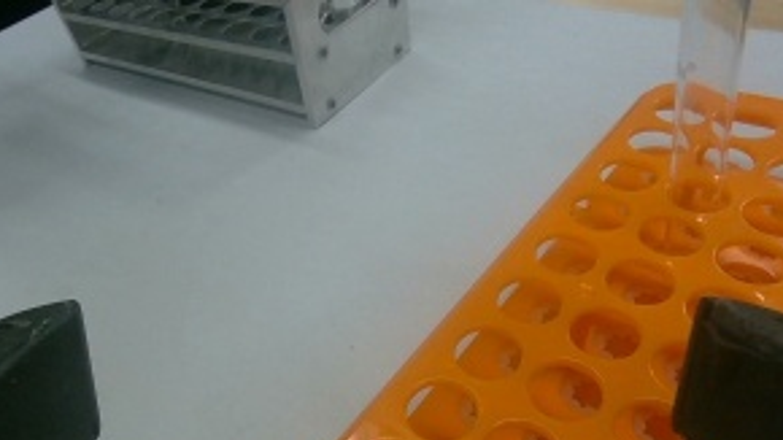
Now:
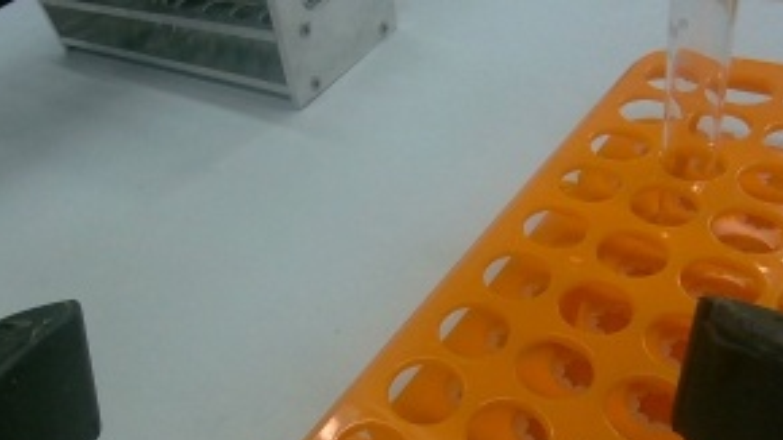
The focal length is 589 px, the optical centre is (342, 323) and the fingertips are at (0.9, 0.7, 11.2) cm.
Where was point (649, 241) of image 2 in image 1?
[656, 270]
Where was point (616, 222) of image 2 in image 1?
[625, 251]
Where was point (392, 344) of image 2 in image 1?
[410, 364]
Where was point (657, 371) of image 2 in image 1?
[662, 395]
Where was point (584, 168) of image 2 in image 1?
[594, 197]
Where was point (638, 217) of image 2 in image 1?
[646, 246]
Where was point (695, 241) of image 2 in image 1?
[700, 271]
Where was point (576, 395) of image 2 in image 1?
[585, 417]
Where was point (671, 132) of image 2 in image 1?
[678, 164]
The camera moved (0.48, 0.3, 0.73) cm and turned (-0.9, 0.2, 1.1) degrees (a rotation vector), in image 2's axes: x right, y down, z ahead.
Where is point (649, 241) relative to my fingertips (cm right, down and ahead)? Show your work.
In image 1: (656, 270)
Lens distortion: small
With the camera's turn undone = (656, 270) rotated by (0.9, -0.2, -1.1) degrees = (653, 255)
Disparity in y = 255 - 241 = 14 px
Pixels from centre = 255 - 323 = -68 px
Depth = (focal length * move down - pixels from centre * move ahead) / disparity = (589 * 0.3 - (-68) * 0.73) / 14 = (176.7 - (-49.64)) / 14 = 226.34 / 14 = 16.2 cm
Right of the camera = (x - centre x) * depth / focal length = (649 - 342) * 16.2 / 589 = 8.4 cm
Down from the camera = (y - centre y) * depth / focal length = (241 - 323) * 16.2 / 589 = -2.3 cm
From the fingertips = (right, down, depth) - fingertips = (8.4, -2.3, 16.2) - (0.9, 0.7, 11.2) = (7.5, -3.0, 5.0) cm
Between the fingers? no
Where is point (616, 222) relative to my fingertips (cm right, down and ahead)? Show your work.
In image 1: (625, 251)
Lens distortion: small
With the camera's turn undone = (625, 251) rotated by (0.9, -0.2, -1.1) degrees = (622, 236)
Disparity in y = 236 - 222 = 14 px
Pixels from centre = 236 - 323 = -87 px
Depth = (focal length * move down - pixels from centre * move ahead) / disparity = (589 * 0.3 - (-87) * 0.73) / 14 = (176.7 - (-63.51)) / 14 = 240.21 / 14 = 17.2 cm
Right of the camera = (x - centre x) * depth / focal length = (616 - 342) * 17.2 / 589 = 8.0 cm
Down from the camera = (y - centre y) * depth / focal length = (222 - 323) * 17.2 / 589 = -2.9 cm
From the fingertips = (right, down, depth) - fingertips = (8.0, -2.9, 17.2) - (0.9, 0.7, 11.2) = (7.1, -3.6, 6.0) cm
Between the fingers? no
